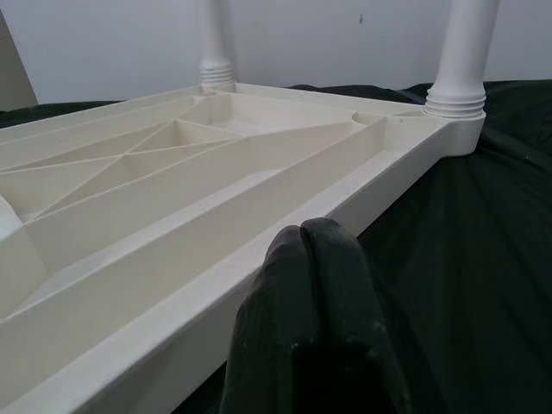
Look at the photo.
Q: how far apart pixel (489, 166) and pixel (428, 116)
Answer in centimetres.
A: 7.0 centimetres
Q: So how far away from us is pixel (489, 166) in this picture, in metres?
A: 0.308 metres
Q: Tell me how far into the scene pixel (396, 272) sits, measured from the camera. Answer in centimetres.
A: 19.9 centimetres
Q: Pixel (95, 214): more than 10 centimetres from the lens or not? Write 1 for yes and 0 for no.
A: 1
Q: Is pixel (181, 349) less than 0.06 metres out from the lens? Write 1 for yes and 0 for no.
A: 0
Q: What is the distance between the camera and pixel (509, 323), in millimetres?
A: 165 millimetres
